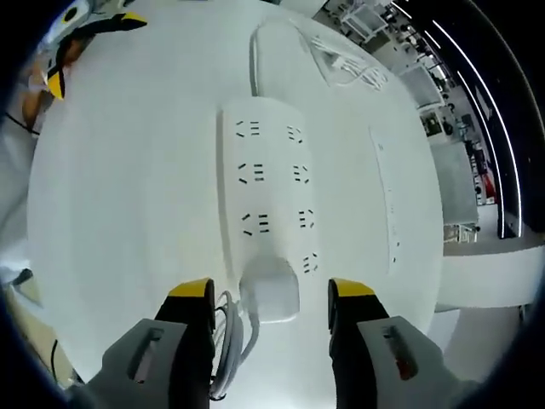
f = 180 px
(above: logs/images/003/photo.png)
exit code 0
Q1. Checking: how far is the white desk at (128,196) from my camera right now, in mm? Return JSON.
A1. {"estimate_mm": 135}

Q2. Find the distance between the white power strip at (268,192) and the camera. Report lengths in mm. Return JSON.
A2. {"estimate_mm": 161}

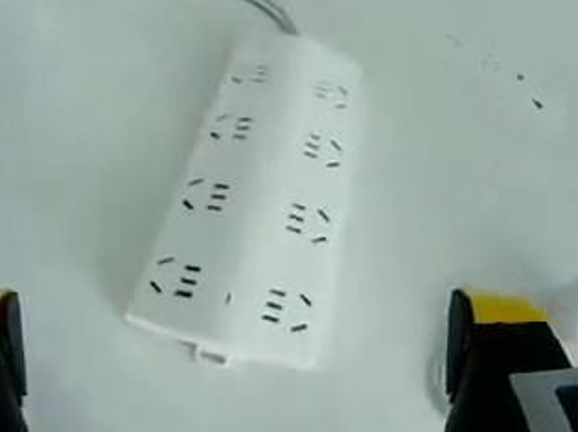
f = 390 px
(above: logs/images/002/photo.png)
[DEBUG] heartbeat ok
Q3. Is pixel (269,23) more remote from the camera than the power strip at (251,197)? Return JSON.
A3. {"estimate": true}

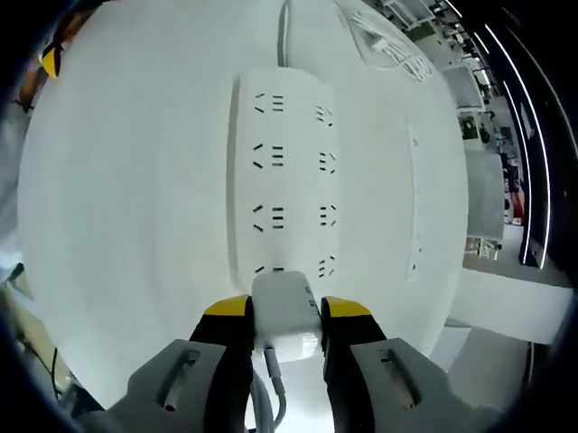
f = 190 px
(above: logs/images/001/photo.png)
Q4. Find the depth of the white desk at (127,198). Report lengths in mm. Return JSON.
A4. {"estimate_mm": 115}

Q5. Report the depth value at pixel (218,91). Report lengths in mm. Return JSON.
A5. {"estimate_mm": 141}

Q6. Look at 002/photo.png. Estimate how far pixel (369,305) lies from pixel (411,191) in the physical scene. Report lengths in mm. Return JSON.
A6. {"estimate_mm": 82}

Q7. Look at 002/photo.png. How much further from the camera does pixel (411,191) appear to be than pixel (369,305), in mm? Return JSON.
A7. {"estimate_mm": 34}

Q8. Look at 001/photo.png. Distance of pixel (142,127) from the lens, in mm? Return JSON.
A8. {"estimate_mm": 115}

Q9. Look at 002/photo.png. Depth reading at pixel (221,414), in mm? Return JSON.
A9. {"estimate_mm": 180}

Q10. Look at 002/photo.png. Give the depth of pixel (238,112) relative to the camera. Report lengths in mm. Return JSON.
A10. {"estimate_mm": 219}

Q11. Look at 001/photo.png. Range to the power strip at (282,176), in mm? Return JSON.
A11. {"estimate_mm": 139}

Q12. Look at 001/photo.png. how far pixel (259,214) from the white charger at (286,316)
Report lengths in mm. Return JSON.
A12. {"estimate_mm": 74}

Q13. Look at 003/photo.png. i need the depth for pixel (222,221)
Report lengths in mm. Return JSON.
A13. {"estimate_mm": 171}

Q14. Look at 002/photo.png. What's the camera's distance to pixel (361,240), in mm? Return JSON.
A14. {"estimate_mm": 231}

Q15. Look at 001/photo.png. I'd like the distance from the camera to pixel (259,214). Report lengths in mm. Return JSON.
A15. {"estimate_mm": 136}

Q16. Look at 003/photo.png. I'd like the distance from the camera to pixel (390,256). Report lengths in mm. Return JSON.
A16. {"estimate_mm": 289}

